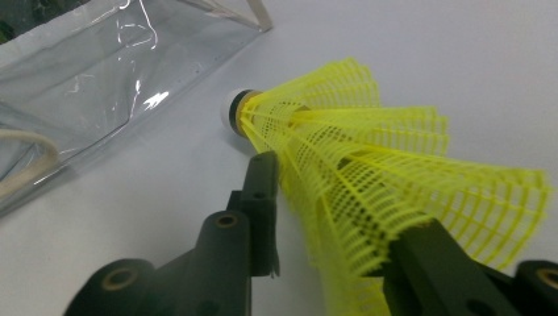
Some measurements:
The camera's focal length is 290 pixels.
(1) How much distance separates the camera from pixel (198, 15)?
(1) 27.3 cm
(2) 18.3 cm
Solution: 1
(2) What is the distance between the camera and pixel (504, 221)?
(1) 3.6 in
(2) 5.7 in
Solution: 1
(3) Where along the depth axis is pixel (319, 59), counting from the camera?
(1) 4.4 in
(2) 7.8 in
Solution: 2
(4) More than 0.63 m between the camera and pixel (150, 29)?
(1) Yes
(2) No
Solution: 2
